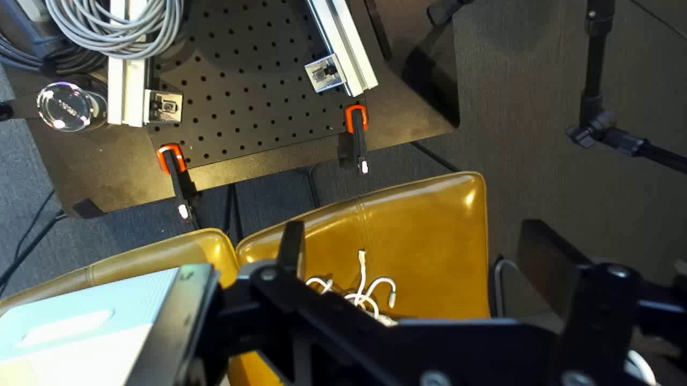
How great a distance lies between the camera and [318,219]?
683 millimetres

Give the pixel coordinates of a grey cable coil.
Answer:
(123, 31)

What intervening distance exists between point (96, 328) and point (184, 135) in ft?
0.87

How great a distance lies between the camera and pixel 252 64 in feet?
1.72

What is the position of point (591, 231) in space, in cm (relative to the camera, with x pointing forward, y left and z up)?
(185.9, -117.3, -18.2)

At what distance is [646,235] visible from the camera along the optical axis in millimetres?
1952

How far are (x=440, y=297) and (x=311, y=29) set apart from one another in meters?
0.54

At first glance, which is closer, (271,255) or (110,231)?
(271,255)

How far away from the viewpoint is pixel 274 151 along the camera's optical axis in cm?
57.7

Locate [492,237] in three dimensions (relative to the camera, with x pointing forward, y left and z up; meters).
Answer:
(1.727, -0.654, -0.195)

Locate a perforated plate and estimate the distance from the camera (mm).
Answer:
(236, 101), 534 mm

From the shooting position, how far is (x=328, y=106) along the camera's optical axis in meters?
0.57

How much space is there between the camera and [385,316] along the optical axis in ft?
2.46

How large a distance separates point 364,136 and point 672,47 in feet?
5.94

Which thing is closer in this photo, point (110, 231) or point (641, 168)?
point (110, 231)

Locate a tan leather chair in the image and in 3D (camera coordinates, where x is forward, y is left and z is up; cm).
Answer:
[429, 225], at (71.6, -15.6, -5.9)

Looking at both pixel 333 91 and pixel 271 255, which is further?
pixel 271 255

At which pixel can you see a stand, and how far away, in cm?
(593,118), 50.4 cm

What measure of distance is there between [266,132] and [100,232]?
1.02 meters

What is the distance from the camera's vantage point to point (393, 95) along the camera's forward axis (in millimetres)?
606

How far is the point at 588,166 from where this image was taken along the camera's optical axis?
1.75 m
